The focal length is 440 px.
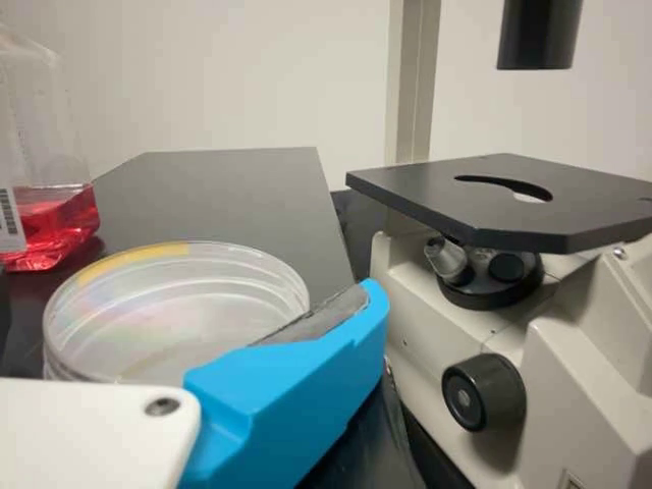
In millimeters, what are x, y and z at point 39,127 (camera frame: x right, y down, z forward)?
(-173, -70, 269)

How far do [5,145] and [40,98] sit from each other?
0.195ft

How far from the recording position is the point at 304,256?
0.24 meters

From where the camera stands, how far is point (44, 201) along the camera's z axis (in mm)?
257

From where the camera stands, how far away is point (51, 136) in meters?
0.28

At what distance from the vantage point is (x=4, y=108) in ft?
0.77

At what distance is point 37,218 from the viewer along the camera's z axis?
248mm

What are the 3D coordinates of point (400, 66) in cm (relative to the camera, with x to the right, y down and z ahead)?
(6.8, -16.4, 41.3)

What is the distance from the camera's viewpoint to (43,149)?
270mm

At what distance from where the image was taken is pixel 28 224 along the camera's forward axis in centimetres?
24.3

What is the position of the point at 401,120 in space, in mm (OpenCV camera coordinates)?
(73, -120, 432)

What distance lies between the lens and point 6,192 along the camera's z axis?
0.23 meters

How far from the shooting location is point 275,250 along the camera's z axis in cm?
24.8
